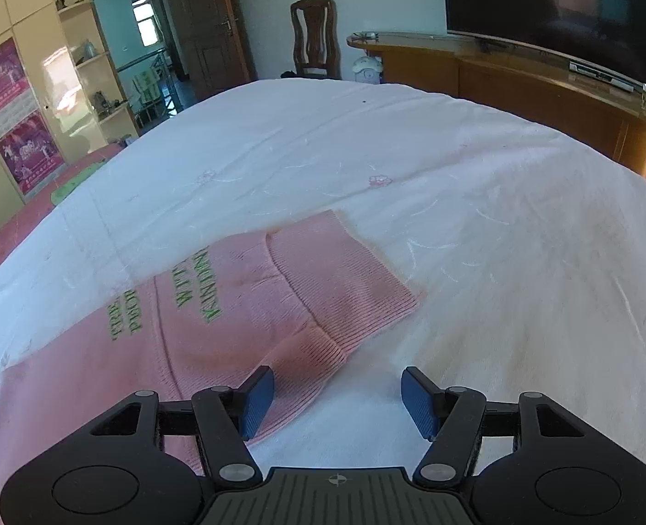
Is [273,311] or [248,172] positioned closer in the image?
[273,311]

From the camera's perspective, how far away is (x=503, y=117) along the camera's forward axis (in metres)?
0.331

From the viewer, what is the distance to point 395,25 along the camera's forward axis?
152.0cm

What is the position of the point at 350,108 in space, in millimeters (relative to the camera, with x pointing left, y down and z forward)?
(-31, -187, 385)

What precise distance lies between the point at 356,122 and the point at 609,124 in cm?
104.3

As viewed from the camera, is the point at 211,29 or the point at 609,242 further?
the point at 211,29

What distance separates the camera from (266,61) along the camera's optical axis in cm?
234.5

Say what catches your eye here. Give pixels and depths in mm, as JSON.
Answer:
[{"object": "chair", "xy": [313, 34], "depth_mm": 1872}, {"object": "ribbed cuff", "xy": [347, 286], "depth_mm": 209}, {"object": "wooden TV cabinet", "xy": [544, 85], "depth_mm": 864}]

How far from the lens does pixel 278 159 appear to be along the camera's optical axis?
33.2cm

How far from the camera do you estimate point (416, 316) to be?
7.37 inches

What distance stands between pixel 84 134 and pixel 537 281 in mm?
2682

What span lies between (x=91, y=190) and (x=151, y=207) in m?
0.195

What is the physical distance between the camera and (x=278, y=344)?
0.190 m

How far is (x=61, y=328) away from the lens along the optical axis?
9.34 inches

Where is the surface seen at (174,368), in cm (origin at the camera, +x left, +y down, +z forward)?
(9.2, 6.4, 19.1)

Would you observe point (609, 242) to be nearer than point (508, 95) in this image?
Yes

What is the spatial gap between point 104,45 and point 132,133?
0.852 metres

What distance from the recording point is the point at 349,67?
1874 millimetres
